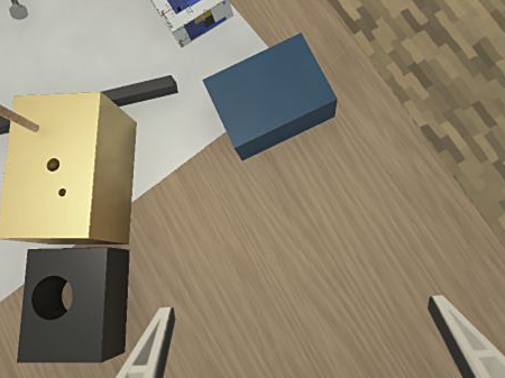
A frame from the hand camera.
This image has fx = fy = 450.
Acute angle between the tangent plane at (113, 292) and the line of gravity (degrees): 0
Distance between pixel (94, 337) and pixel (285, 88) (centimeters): 21.9
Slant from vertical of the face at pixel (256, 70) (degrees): 90
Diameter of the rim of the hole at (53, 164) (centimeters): 1.0
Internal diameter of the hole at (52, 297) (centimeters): 3.0
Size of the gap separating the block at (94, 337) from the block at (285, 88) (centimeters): 11.3
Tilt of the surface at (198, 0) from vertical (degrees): 90
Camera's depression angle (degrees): 77
